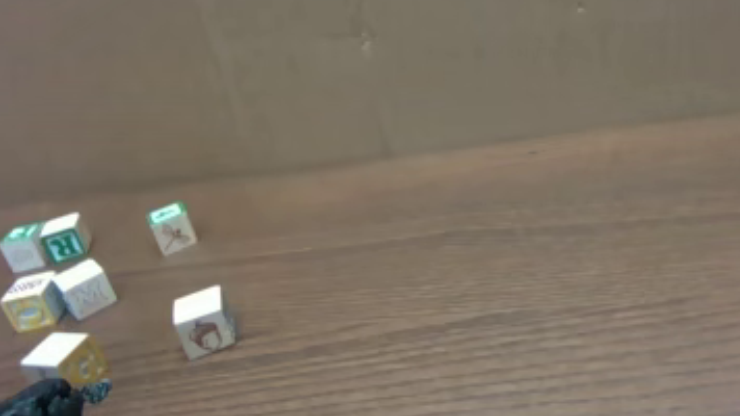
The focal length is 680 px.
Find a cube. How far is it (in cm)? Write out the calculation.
Location: (202, 317)
Endpoints: (193, 293), (214, 350)
Span in the image = sqrt((214 - 193)**2 + (350 - 293)**2) = 61 px
Real span ~ 3.8 cm
Distance = focal length * real span / span in the image = 680 * 3.8 / 61 = 42.4 cm
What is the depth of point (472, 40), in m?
0.595
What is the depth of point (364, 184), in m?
0.612
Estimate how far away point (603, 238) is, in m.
0.454
